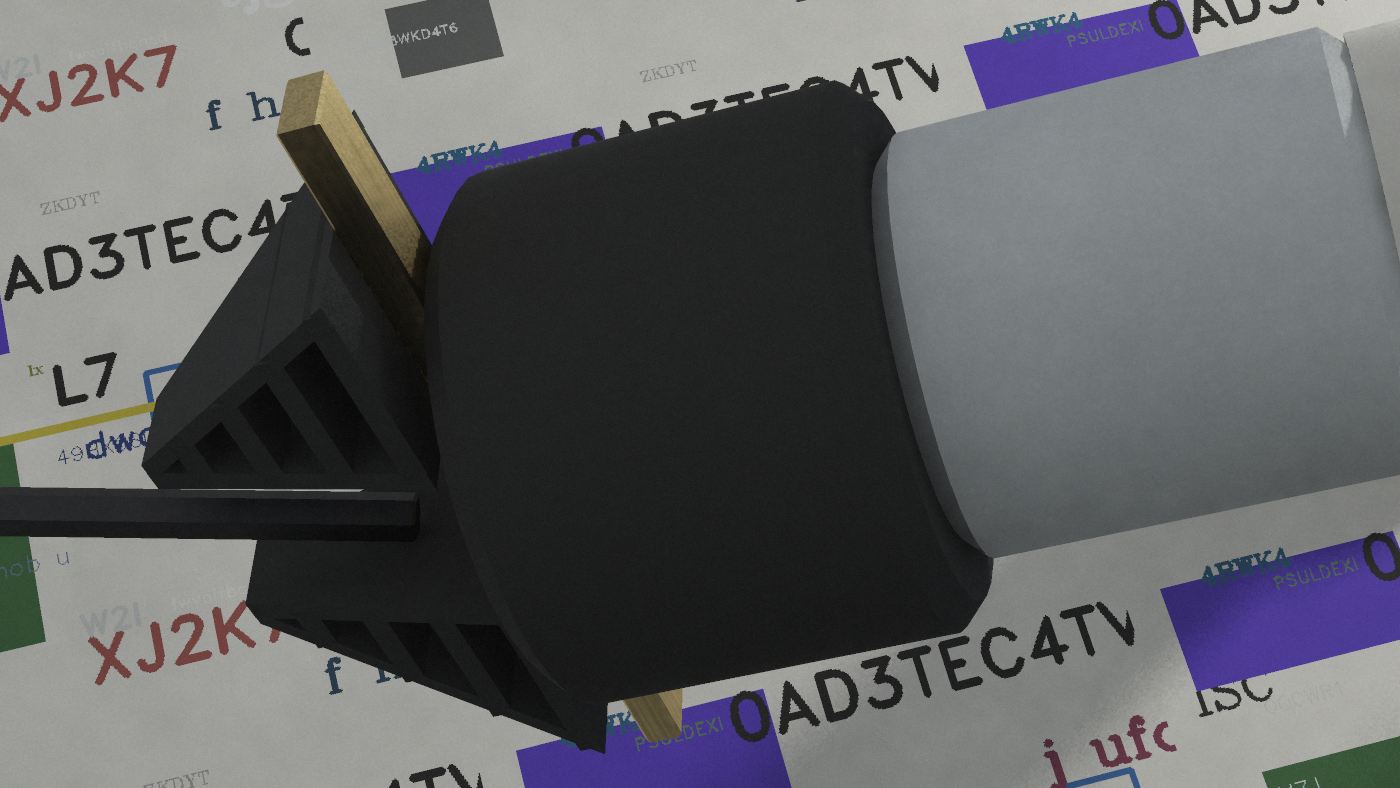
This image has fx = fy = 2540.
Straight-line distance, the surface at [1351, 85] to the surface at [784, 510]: 8.8 centimeters.
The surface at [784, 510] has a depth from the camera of 31.7 centimeters.
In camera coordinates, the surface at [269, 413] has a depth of 34.8 centimeters.
